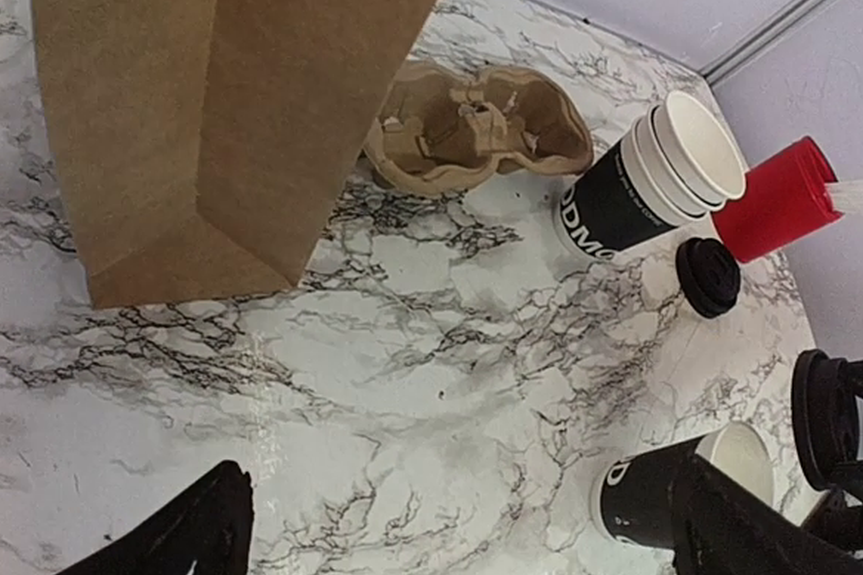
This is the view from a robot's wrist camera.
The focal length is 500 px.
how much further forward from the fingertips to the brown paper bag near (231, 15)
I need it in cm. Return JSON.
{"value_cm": 8}
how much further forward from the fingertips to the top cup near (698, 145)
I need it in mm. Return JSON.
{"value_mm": 245}
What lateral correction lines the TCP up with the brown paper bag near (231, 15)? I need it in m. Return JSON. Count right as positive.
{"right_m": -0.07}
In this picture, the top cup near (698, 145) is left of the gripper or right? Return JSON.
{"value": "right"}
